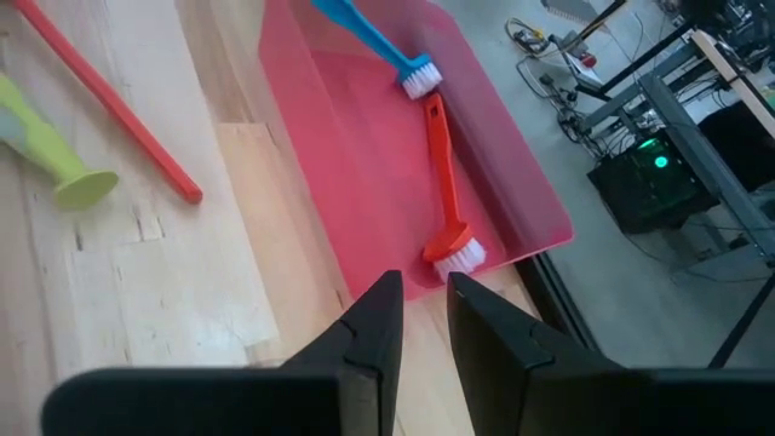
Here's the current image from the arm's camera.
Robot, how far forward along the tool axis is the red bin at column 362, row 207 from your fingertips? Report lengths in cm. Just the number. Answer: 13
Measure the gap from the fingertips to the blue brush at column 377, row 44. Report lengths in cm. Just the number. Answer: 29
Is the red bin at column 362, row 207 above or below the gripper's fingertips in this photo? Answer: above
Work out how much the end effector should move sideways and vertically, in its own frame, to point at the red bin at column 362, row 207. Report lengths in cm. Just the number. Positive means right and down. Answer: [-3, 2]
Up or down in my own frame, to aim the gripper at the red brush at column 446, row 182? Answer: down
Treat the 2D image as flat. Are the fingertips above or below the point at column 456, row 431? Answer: above
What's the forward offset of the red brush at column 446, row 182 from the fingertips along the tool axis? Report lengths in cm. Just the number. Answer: 25
